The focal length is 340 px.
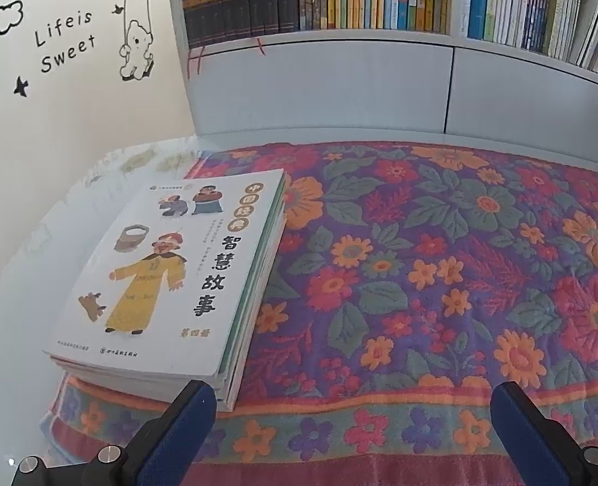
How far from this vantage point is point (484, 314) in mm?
246

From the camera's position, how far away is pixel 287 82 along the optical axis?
56.3cm

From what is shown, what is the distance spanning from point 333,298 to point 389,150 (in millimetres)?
306

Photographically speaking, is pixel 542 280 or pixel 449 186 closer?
pixel 542 280

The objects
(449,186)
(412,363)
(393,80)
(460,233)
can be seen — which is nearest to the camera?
(412,363)

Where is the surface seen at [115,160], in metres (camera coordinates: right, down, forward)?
(-0.418, -0.195, 0.666)

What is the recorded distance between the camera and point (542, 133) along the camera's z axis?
19.55 inches

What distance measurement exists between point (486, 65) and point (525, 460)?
0.601m

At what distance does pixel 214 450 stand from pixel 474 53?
0.638m

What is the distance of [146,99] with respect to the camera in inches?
75.36

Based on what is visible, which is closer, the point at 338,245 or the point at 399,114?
the point at 338,245

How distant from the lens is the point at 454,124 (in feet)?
1.797

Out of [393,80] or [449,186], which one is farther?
[393,80]

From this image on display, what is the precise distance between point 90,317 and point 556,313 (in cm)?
39.6

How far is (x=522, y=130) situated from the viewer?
1.666 feet

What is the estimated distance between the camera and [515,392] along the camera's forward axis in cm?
8.2

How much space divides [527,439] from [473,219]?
0.321m

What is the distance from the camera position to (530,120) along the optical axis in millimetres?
490

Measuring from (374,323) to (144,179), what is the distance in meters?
0.484

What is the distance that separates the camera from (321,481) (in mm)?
169

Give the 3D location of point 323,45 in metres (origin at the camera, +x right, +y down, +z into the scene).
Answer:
(0.029, -0.343, 0.507)

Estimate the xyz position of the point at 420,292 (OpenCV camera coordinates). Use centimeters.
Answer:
(10.5, 4.1, 27.4)

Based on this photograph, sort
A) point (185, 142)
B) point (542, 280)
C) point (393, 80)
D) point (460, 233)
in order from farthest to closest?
1. point (185, 142)
2. point (393, 80)
3. point (460, 233)
4. point (542, 280)
